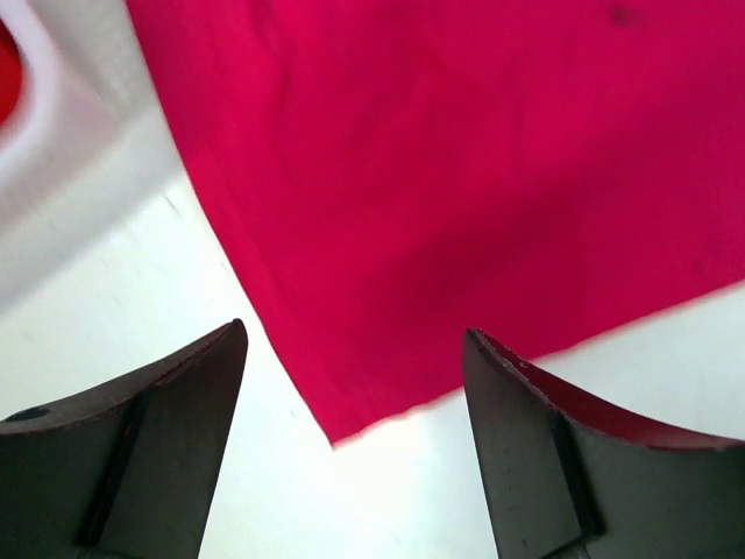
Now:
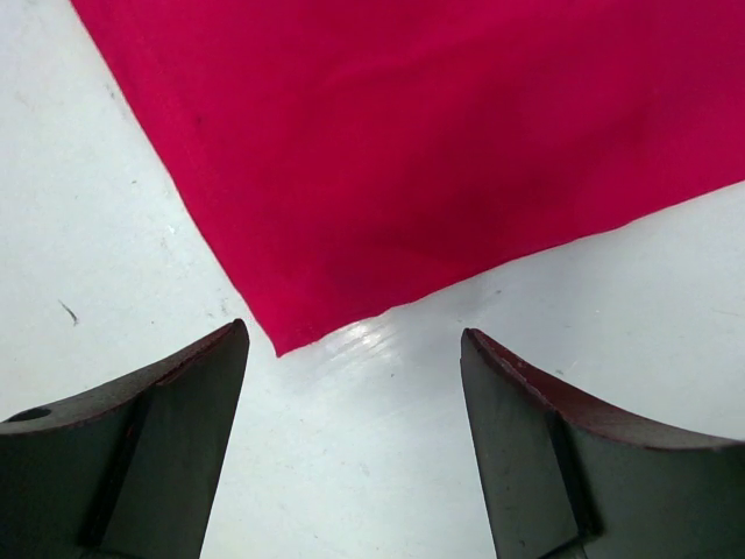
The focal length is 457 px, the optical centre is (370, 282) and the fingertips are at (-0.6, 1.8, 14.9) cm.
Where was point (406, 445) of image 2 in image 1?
[433, 521]
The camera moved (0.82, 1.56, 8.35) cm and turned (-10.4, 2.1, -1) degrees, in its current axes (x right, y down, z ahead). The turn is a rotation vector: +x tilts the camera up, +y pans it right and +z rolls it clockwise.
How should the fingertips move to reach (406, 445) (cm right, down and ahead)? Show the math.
Same point in image 1: (433, 521)
Lens distortion: small
With the camera's turn undone = (433, 521) rotated by (10.4, -2.1, 1) degrees = (409, 424)
Shift in y = 424 - 445 = -21 px
Pixels from centre = 424 - 282 = 142 px
Depth = (focal length * move down - pixels from centre * move ahead) / shift = (457 * 1.56 - 142 * 8.35) / (-21) = (712.92 - 1185.7) / (-21) = -472.78 / (-21) = 22.5 cm
Right of the camera = (x - centre x) * depth / focal length = (406 - 370) * 22.5 / 457 = 1.8 cm
Down from the camera = (y - centre y) * depth / focal length = (445 - 282) * 22.5 / 457 = 8.0 cm
Offset = (right, down, depth) - fingertips = (1.8, 8.0, 22.5) - (-0.6, 1.8, 14.9) = (2.4, 6.2, 7.6) cm
Between the fingers? no
